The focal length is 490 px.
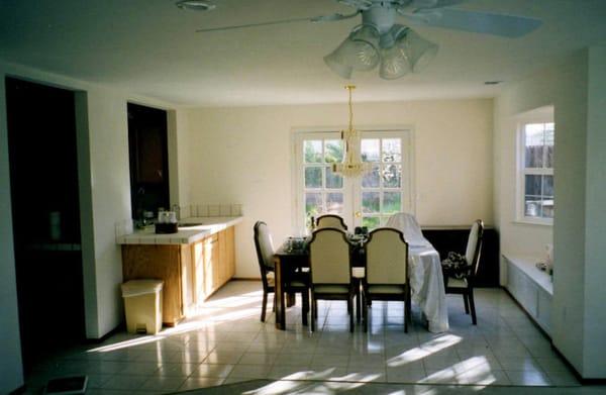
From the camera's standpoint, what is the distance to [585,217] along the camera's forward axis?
3613 millimetres

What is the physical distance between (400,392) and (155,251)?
112 inches

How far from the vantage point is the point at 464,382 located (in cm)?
371

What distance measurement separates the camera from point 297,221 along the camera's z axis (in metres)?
7.00

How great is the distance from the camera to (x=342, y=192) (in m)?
6.88

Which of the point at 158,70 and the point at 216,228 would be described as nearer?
the point at 158,70

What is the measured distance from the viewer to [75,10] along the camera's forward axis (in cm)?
244

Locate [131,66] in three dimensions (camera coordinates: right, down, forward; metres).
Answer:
(-1.35, -1.03, 3.89)

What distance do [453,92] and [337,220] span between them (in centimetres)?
209

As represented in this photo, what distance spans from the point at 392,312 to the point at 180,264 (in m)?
2.35

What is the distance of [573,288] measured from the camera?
3842 mm

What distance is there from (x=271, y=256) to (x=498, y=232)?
116 inches

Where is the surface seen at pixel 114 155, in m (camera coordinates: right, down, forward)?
(-1.92, -0.43, 5.04)

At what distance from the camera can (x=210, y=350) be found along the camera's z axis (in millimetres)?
4508

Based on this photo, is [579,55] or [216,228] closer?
[579,55]

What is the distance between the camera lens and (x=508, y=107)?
583 cm

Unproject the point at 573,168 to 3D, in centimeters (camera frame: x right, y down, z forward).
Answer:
(208, -23, 380)

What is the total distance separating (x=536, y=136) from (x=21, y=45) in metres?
5.38

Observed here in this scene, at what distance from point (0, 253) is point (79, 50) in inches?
61.8

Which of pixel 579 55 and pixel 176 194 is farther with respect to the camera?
pixel 176 194

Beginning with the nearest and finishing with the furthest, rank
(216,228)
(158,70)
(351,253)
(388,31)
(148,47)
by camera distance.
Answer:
1. (388,31)
2. (148,47)
3. (158,70)
4. (351,253)
5. (216,228)

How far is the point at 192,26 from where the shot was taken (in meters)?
2.77

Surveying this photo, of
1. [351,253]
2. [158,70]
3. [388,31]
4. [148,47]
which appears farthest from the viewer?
[351,253]
